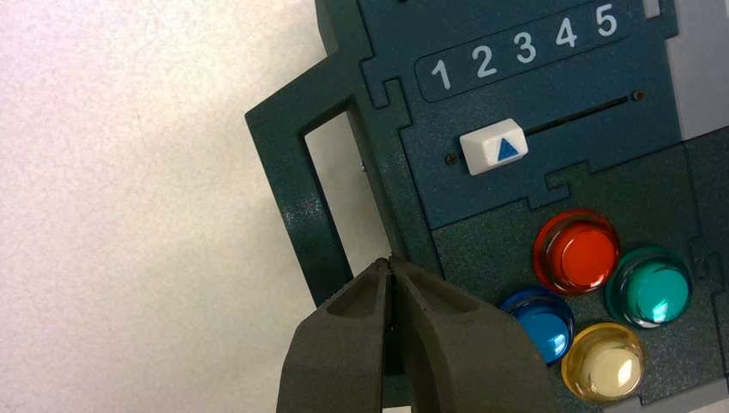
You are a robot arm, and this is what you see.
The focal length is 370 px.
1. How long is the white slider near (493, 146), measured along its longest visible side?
2.0 centimetres
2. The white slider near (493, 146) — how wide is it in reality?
1.4 centimetres
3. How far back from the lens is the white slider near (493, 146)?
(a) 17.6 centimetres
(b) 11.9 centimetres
b
